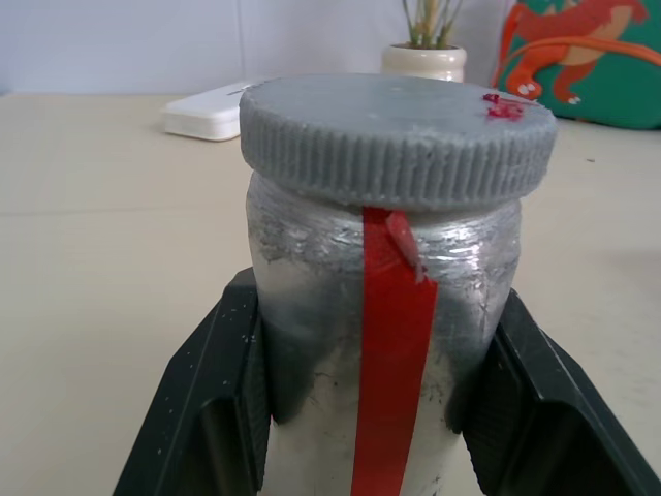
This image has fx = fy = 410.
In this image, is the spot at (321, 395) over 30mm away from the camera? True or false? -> true
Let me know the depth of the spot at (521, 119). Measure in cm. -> 6.1
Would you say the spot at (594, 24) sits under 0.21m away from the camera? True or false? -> false
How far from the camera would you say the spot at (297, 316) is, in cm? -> 6.1
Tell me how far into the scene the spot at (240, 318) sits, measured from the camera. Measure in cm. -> 6.8
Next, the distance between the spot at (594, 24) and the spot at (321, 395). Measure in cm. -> 57.0
